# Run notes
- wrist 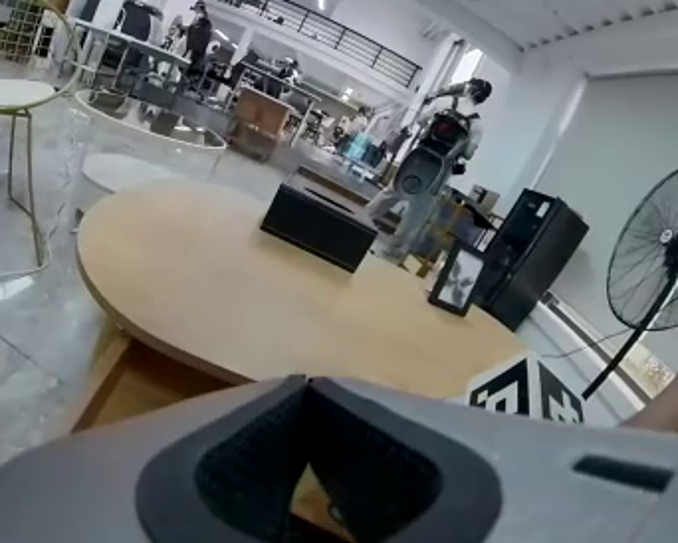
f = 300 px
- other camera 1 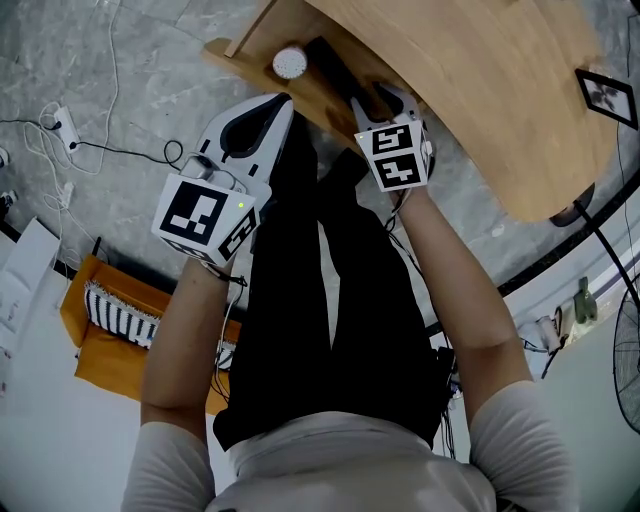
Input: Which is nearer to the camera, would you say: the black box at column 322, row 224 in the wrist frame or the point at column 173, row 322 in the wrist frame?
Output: point at column 173, row 322 in the wrist frame
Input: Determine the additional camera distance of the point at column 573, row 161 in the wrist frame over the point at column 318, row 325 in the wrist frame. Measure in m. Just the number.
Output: 1.99
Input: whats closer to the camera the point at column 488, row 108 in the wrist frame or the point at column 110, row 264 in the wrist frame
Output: point at column 110, row 264 in the wrist frame
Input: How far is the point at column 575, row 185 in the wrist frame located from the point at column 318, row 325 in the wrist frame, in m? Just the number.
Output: 3.01
